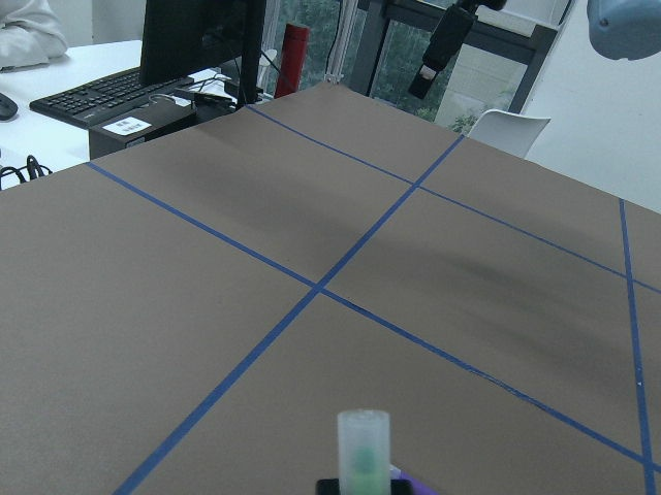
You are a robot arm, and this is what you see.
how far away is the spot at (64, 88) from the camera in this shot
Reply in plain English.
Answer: The depth of the spot at (64, 88) is 1120 millimeters.
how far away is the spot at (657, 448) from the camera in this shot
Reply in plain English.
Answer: The depth of the spot at (657, 448) is 513 millimeters.
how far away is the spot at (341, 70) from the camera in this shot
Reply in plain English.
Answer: The depth of the spot at (341, 70) is 1290 millimeters.
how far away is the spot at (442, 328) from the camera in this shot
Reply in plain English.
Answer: The depth of the spot at (442, 328) is 589 millimeters.
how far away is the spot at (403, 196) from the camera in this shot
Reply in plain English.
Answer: The depth of the spot at (403, 196) is 857 millimeters.
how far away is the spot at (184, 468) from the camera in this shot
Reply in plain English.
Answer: The depth of the spot at (184, 468) is 376 millimeters.
